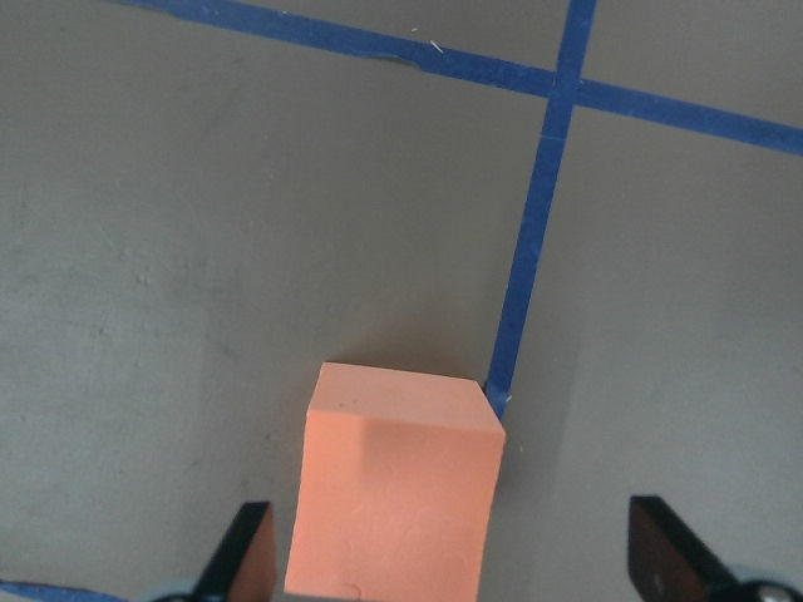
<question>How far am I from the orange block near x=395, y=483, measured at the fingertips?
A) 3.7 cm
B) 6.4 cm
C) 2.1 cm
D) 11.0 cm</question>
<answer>C)</answer>
